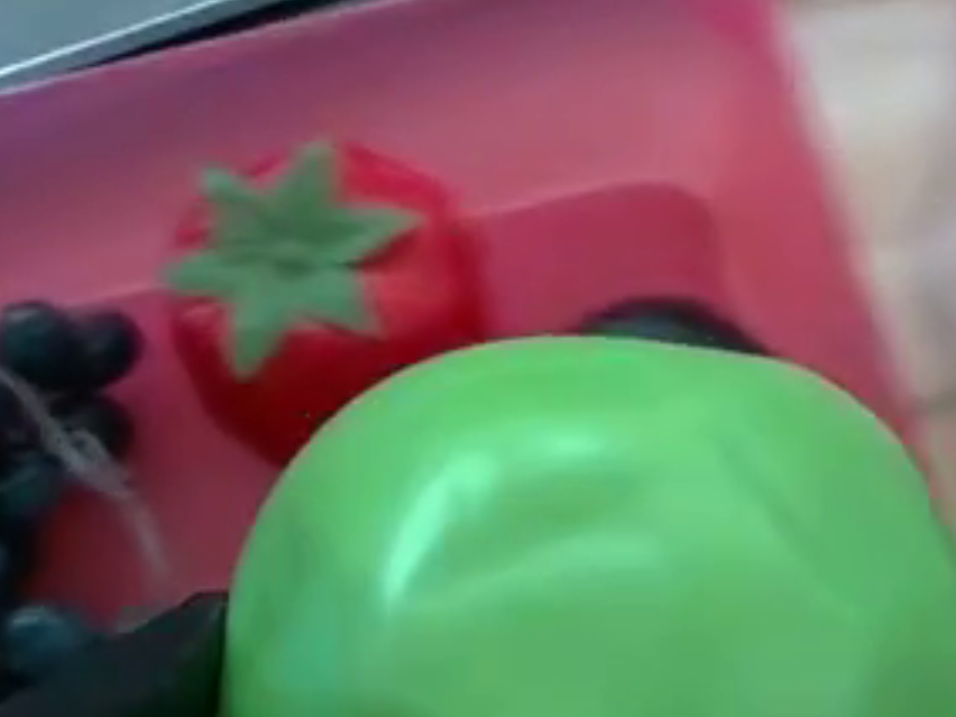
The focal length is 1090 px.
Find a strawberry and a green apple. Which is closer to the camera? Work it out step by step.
Strawberry: at (304, 281), depth ≈ 19.8 cm
Green apple: at (617, 685), depth ≈ 7.4 cm
Depths: 7.4 < 19.8
Closer to the camera: green apple
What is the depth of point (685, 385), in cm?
8.8
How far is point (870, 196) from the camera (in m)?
0.259
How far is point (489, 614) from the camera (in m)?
0.077
